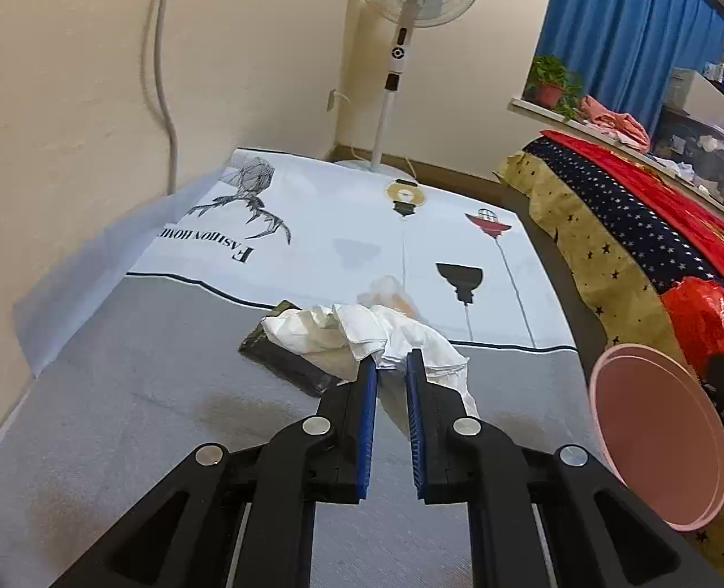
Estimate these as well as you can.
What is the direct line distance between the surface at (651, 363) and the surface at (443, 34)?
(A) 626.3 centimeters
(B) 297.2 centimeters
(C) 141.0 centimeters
(C)
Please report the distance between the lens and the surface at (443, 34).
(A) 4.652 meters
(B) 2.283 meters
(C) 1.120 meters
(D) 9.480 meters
(C)
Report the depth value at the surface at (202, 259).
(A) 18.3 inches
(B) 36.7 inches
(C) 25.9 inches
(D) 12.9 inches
(D)
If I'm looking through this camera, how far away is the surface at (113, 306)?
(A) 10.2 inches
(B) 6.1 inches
(A)
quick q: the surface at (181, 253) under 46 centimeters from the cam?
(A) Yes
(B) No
(A)
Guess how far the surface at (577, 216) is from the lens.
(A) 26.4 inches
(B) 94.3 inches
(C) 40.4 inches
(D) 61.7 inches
(A)
